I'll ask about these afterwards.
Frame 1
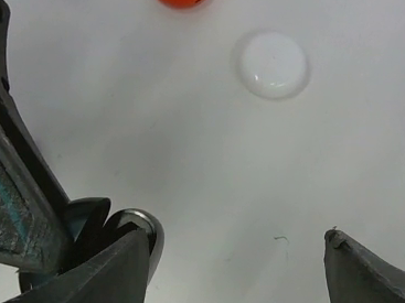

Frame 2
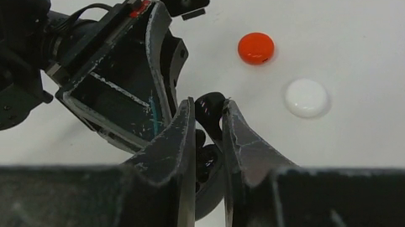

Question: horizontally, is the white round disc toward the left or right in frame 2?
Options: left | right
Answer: right

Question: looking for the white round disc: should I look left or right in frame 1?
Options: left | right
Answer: right

